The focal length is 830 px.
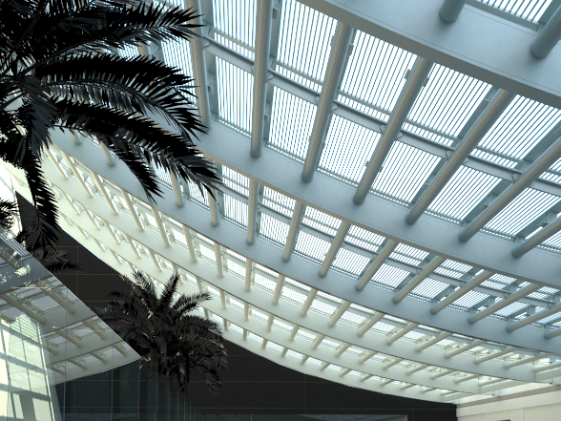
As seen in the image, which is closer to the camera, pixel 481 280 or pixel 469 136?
pixel 469 136

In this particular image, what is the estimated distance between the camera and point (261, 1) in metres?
9.82

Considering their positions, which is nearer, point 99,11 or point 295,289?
point 99,11

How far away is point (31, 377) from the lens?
6.26 metres

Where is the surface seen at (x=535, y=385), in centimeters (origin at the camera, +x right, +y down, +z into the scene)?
(881, 593, 2802)

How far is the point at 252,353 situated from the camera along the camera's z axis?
126 feet

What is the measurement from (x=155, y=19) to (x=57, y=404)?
4.05m

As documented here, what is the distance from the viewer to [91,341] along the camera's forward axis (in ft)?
29.1

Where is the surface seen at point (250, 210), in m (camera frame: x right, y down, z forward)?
(-0.62, 0.02, 17.66)

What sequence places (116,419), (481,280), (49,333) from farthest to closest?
(481,280)
(116,419)
(49,333)

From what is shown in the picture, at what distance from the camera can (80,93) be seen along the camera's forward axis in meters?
10.1

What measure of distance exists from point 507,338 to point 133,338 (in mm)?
13345

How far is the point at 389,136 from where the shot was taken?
37.6 ft

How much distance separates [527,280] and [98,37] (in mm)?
9374

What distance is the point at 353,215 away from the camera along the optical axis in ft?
47.2

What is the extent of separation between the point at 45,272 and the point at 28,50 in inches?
90.9

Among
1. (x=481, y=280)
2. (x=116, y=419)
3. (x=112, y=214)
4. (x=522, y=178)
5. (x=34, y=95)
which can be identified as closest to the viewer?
(x=34, y=95)

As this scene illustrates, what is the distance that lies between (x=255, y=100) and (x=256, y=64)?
1.11 m

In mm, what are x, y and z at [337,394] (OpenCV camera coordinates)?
(2648, 8479, 37943)

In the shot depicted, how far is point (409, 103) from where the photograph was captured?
1044 centimetres

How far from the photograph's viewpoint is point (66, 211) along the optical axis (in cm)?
3291

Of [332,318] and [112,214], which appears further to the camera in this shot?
[112,214]

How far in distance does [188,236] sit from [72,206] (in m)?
10.1
